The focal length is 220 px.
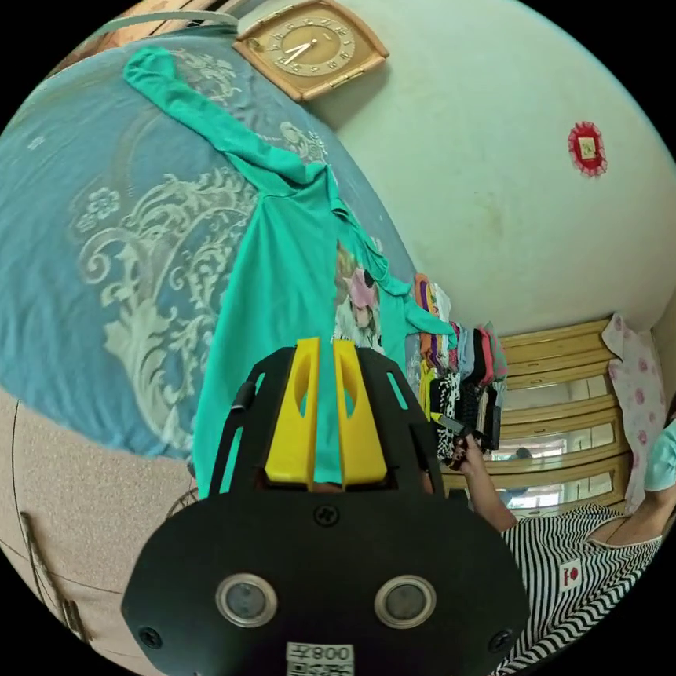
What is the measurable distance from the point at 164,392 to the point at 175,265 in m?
0.156

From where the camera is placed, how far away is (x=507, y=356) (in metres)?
1.762

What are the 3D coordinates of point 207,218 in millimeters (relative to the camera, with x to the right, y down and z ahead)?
(-192, -181, 269)

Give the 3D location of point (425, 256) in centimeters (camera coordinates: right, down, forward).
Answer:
(55.1, -51.6, 129.1)

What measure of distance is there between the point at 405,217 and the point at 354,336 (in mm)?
901

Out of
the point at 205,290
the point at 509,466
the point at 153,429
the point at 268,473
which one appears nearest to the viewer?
the point at 268,473

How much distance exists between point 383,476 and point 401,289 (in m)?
0.891

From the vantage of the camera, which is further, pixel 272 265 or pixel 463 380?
pixel 463 380

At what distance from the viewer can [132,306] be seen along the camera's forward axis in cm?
17.4

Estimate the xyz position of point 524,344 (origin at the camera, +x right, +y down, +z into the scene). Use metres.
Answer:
(1.802, 0.040, 1.701)

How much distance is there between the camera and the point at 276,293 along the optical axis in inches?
13.92

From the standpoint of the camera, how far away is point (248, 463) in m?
0.060

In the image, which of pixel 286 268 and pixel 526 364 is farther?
pixel 526 364

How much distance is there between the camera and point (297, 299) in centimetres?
39.4

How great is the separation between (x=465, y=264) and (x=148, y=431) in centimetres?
163.6

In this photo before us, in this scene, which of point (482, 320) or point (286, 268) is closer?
point (286, 268)

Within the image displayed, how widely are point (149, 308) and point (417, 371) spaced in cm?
102.1

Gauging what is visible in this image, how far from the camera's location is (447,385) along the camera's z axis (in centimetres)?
96.6

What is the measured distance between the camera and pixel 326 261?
495 millimetres

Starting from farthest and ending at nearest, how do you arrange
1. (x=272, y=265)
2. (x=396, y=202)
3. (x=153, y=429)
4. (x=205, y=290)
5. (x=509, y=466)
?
(x=509, y=466), (x=396, y=202), (x=272, y=265), (x=205, y=290), (x=153, y=429)

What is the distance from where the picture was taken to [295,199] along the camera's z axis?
16.87 inches

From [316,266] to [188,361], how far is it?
0.317 m

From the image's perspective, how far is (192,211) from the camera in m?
0.248
